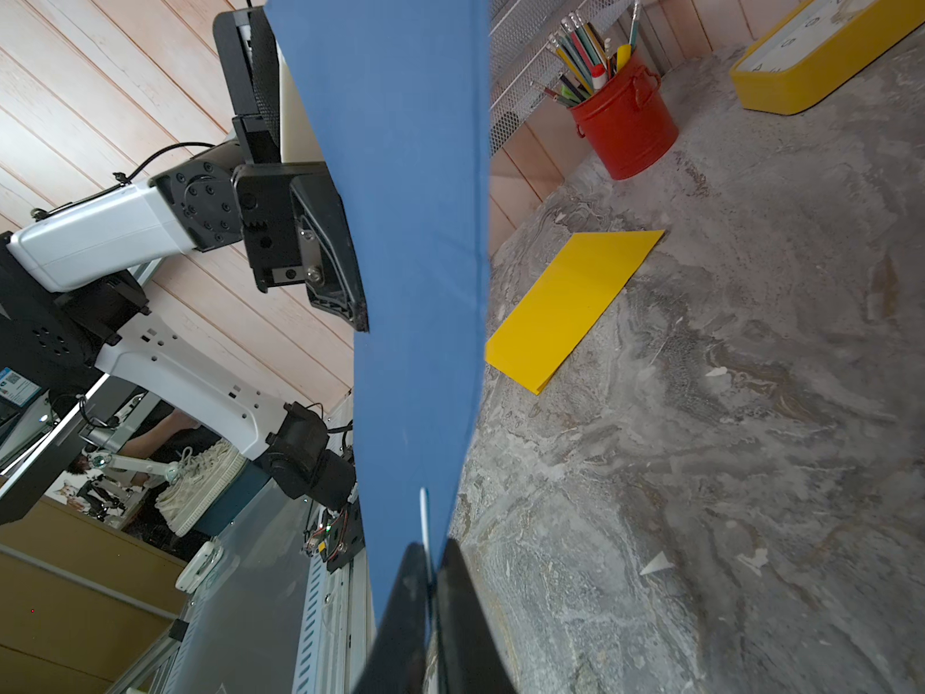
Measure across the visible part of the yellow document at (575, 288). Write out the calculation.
Physical size ≈ 20.9 cm
Opposite edges: (507, 375), (620, 232)
Size in pixels = √((620 - 507)² + (375 - 232)²) = 182 px
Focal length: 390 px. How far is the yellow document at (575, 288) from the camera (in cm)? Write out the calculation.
Distance = focal length · physical size / size in pixels = 390 · 20.9 / 182 = 44.8 cm
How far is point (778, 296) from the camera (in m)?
0.276
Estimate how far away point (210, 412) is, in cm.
44.3
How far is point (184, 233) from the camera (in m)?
0.298
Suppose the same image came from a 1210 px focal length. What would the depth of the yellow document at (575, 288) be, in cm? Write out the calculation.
Distance = focal length · physical size / size in pixels = 1210 · 20.9 / 182 = 139.0 cm
